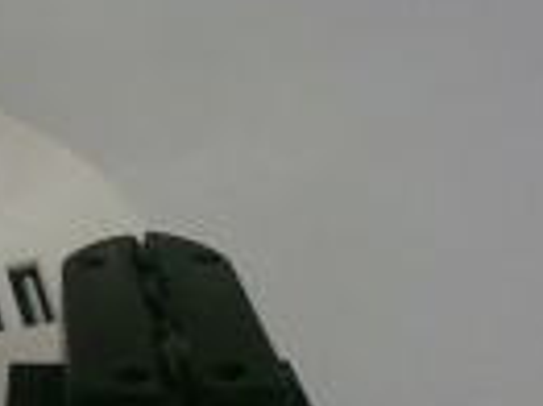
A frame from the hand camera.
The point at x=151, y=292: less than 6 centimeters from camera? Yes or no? No.
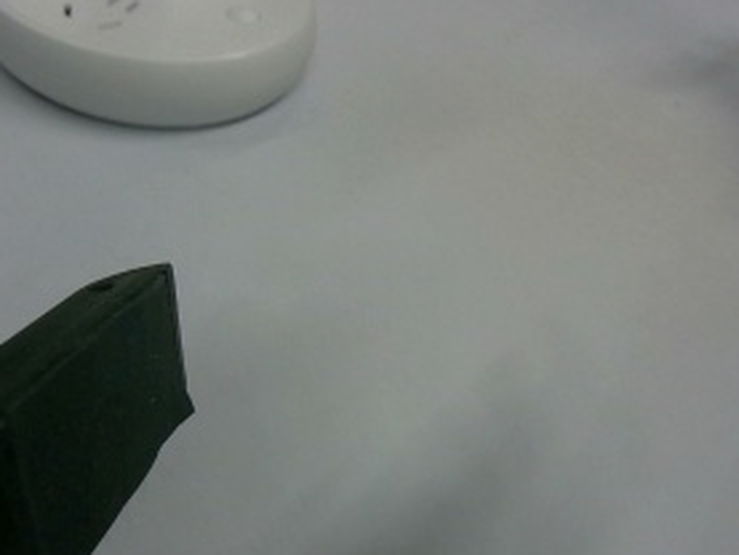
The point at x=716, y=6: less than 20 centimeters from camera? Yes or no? No.
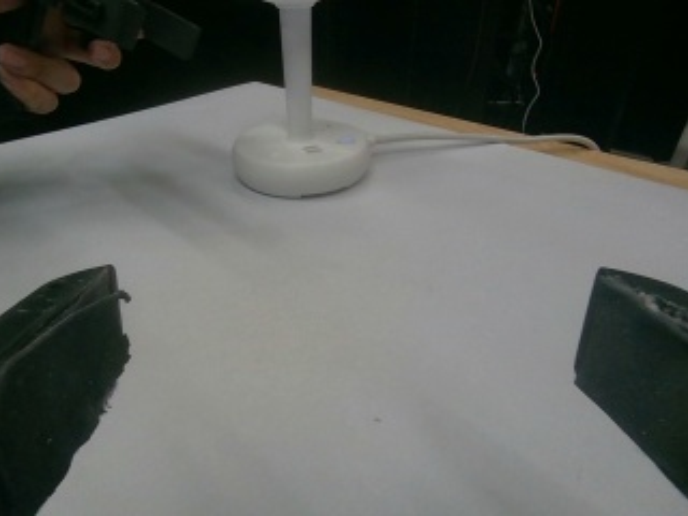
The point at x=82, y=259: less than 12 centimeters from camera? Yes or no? No.
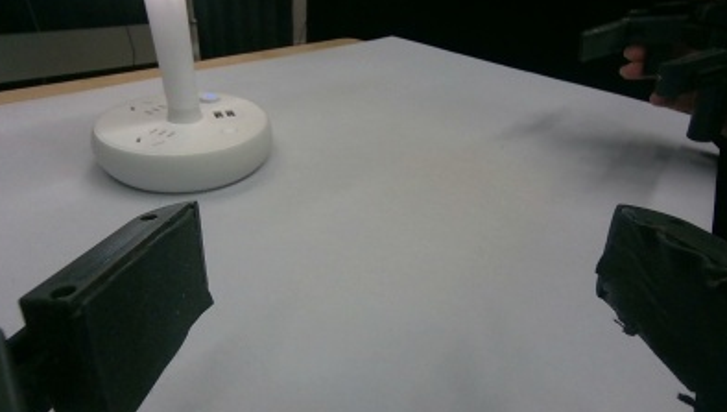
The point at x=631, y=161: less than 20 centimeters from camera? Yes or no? No.
